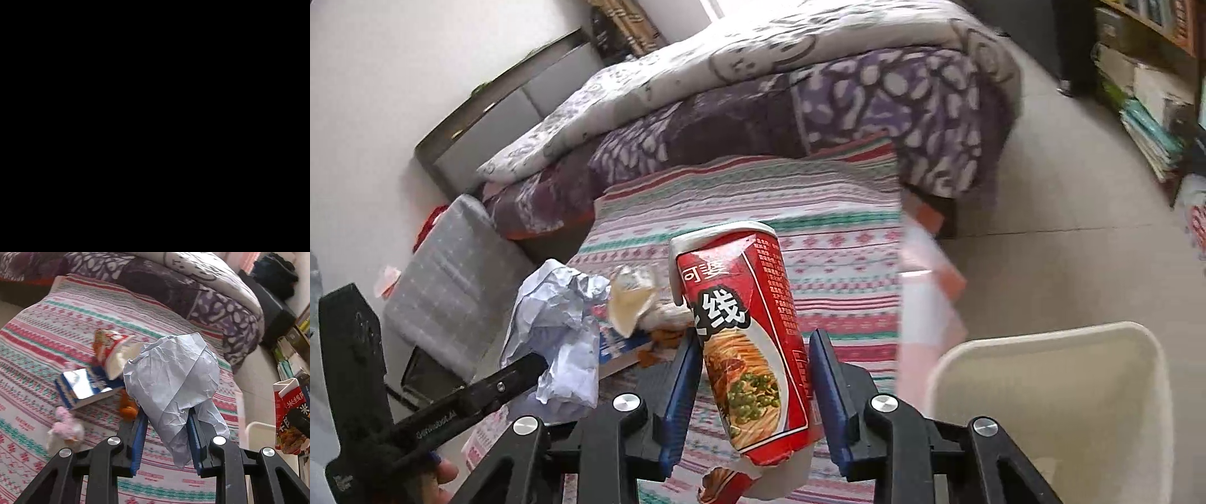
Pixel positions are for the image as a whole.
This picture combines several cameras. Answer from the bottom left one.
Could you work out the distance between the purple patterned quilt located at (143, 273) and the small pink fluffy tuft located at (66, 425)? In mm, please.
Just about 486 millimeters.
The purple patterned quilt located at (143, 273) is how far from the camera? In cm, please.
Looks like 45.2 centimeters.
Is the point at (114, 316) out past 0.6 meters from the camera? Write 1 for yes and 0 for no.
0
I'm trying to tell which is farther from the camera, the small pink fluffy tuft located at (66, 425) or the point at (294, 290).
The point at (294, 290), by depth.
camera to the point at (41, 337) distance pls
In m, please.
Its depth is about 0.288 meters.
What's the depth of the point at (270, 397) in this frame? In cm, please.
Close to 80.6 centimeters.
